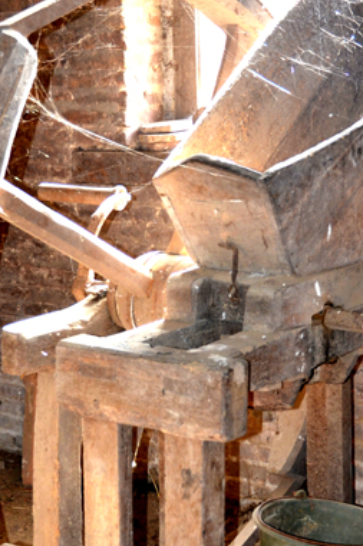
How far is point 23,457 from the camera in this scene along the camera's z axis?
4.75 meters

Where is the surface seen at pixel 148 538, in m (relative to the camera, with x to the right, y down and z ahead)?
(-0.15, 1.21, 4.25)

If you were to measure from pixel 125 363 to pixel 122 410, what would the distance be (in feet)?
0.42

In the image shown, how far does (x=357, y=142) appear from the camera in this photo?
2608mm

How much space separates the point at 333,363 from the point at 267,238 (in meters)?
0.73

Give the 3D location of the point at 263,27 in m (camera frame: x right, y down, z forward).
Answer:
(0.29, -0.88, 3.34)

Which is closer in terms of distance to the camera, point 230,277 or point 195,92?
point 230,277

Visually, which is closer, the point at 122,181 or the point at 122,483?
the point at 122,483

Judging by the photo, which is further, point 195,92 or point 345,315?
point 195,92

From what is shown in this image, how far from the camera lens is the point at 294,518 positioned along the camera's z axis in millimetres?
3096

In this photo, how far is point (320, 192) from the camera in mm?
2572

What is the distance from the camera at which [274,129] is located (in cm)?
306

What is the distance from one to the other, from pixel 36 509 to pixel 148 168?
6.04 feet

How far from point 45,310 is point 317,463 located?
6.84 feet

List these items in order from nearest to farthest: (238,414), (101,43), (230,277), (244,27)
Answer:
(238,414) → (230,277) → (244,27) → (101,43)

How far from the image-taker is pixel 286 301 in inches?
103

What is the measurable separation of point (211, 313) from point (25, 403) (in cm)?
255

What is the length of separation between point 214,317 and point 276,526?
0.80m

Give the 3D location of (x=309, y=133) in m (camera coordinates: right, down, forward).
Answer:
(0.43, -0.47, 3.17)

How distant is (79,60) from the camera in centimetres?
454

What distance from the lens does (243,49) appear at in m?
3.52

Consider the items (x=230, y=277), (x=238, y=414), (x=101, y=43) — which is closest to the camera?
(x=238, y=414)

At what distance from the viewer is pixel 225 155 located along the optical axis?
2.99 metres
